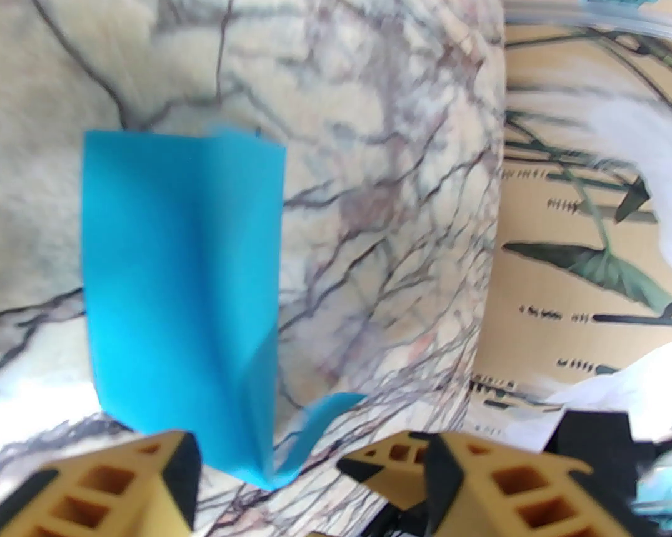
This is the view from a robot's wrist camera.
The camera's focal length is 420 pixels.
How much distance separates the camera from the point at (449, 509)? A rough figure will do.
8 cm.
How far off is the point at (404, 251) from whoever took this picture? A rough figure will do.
33 cm.
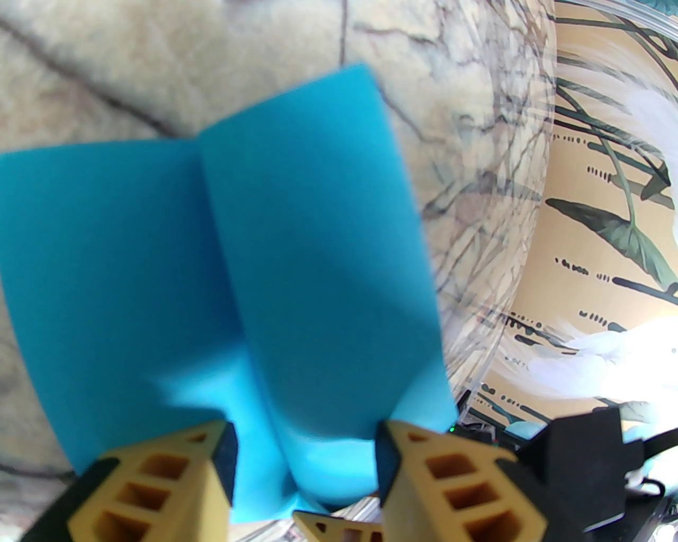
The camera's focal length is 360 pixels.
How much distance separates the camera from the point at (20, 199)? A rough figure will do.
4 cm.
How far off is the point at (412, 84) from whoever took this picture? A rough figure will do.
10 cm.
